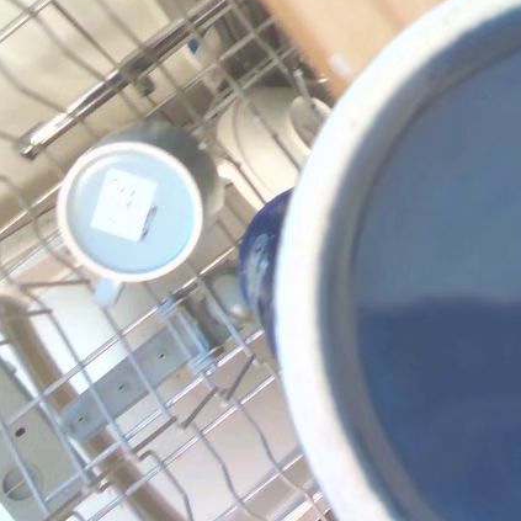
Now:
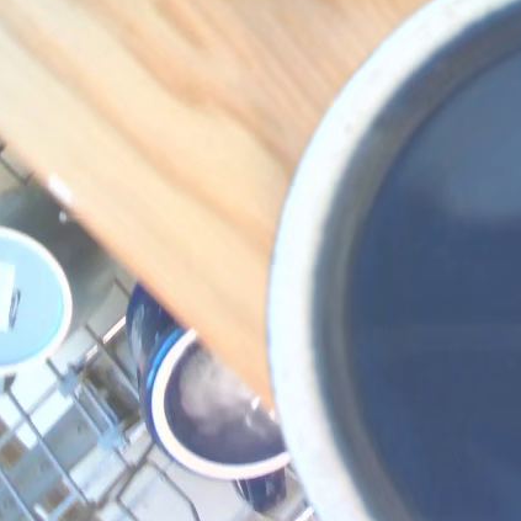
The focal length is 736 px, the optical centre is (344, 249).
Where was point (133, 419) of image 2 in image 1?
[224, 347]
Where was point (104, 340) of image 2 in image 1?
[201, 274]
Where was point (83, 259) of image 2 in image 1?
[208, 189]
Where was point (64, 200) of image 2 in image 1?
[335, 78]
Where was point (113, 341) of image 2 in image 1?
[211, 275]
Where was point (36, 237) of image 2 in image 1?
[180, 159]
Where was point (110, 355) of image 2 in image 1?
[207, 287]
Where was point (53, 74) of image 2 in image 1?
out of view
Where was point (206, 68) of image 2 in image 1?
out of view
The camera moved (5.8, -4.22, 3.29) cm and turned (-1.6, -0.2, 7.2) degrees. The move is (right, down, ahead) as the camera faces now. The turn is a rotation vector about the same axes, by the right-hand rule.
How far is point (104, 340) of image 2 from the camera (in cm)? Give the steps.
Same point in image 1: (201, 274)
Lens distortion: small
Without the rotation = (201, 274) rotated by (1.6, 0.2, -7.2) degrees = (207, 271)
Shift in x = 207 − 104 = 103 px
Pixels from centre = 207 − 344 = -137 px
Depth = (focal length × move right − pixels from centre × move ahead) ÷ shift = (736 × 5.8 − (-137) × 3.29) ÷ 103 = (4268.8 − (-450.73)) ÷ 103 = 4719.53 ÷ 103 = 45.8 cm
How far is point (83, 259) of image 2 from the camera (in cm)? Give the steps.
Same point in image 1: (208, 189)
Lens distortion: small
Without the rotation = (208, 189) rotated by (1.6, 0.2, -7.2) degrees = (203, 186)
Shift in x = 203 − 83 = 120 px
Pixels from centre = 203 − 344 = -141 px
Depth = (focal length × move right − pixels from centre × move ahead) ÷ shift = (736 × 5.8 − (-141) × 3.29) ÷ 120 = (4268.8 − (-463.89)) ÷ 120 = 4732.69 ÷ 120 = 39.4 cm
